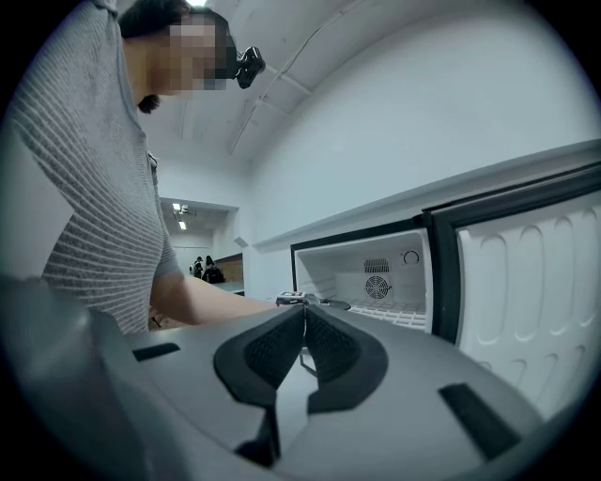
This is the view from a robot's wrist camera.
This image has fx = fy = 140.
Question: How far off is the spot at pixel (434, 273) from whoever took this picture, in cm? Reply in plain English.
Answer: In camera coordinates, the spot at pixel (434, 273) has a depth of 17.2 centimeters.

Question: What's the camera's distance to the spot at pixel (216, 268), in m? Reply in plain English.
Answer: The z-distance from the camera to the spot at pixel (216, 268) is 3.136 meters.

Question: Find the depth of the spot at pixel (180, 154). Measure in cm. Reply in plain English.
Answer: The camera is separated from the spot at pixel (180, 154) by 167.0 centimeters.

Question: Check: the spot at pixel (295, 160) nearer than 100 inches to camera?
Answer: Yes.

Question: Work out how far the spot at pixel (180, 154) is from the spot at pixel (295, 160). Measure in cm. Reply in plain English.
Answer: Straight-line distance, the spot at pixel (180, 154) to the spot at pixel (295, 160): 196.9 centimeters.

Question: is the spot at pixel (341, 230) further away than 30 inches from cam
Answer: Yes.

